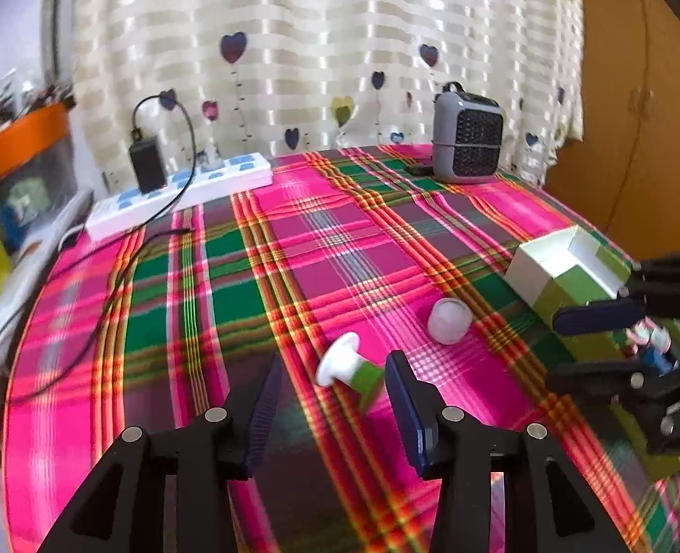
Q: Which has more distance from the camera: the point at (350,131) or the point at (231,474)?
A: point at (350,131)
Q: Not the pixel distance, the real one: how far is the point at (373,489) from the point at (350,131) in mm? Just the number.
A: 635
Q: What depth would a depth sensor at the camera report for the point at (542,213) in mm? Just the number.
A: 338
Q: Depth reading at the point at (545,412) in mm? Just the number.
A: 136
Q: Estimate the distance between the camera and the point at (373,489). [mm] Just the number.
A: 112
